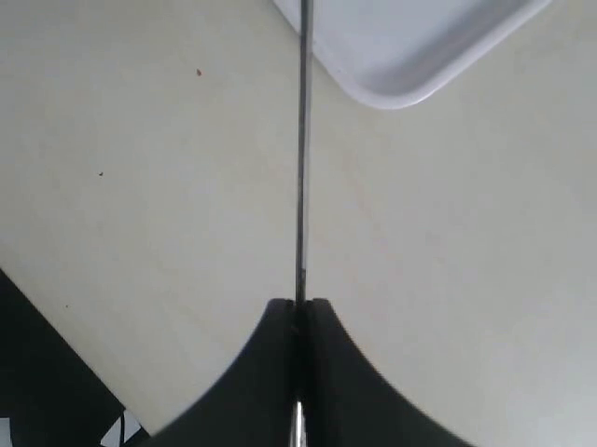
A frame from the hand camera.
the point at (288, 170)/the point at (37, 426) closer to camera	point at (288, 170)
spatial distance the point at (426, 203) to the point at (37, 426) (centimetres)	27.5
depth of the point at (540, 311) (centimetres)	24.1
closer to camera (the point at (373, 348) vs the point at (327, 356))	point at (327, 356)
